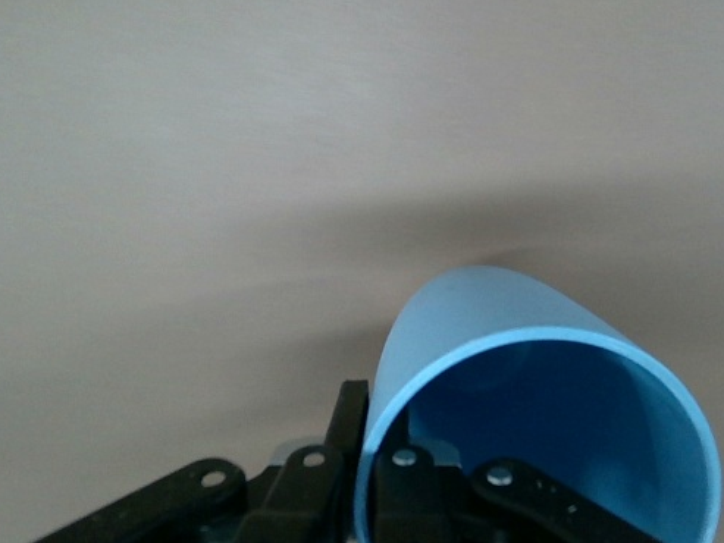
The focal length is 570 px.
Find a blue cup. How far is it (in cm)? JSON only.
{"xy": [500, 369], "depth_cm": 24.4}
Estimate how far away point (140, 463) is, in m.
0.293
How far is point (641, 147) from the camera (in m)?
0.279
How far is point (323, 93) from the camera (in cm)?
27.2
